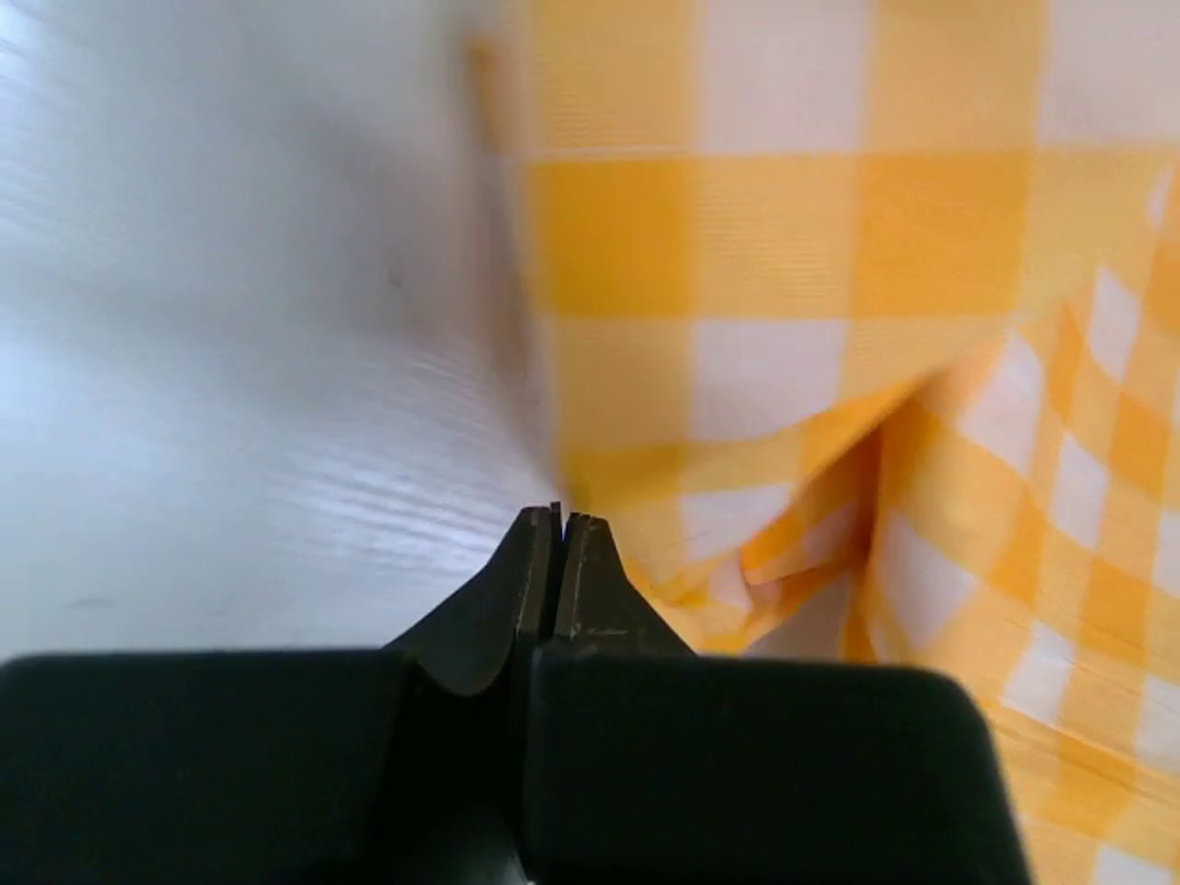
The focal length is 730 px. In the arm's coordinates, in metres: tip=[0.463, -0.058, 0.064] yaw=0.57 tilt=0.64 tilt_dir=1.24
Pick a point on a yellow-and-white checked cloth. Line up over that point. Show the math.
Yellow-and-white checked cloth: at (850, 247)
Where the gripper would land: (475, 438)
Error right in the picture ≈ 0.058 m
Error up in the picture ≈ 0.053 m
Picture right, in the arm's axes = (cos(yaw), sin(yaw)) = (cos(0.57), sin(0.57)) = (0.842, 0.540)
Picture up, in the arm's axes = (-sin(yaw), cos(yaw)) = (-0.540, 0.842)
Move = error right × picture right + error up × picture up = 0.058 × (0.842, 0.540) + 0.053 × (-0.540, 0.842) = (0.020, 0.076) m
Goal = tip + move = (0.463, -0.058) + (0.020, 0.076) = (0.483, 0.018) m
Distance to move = √(0.020² + 0.076²) = 0.079 m
Already lined up (within 0.02 m)? 0.079 ≥ 0.02, so no
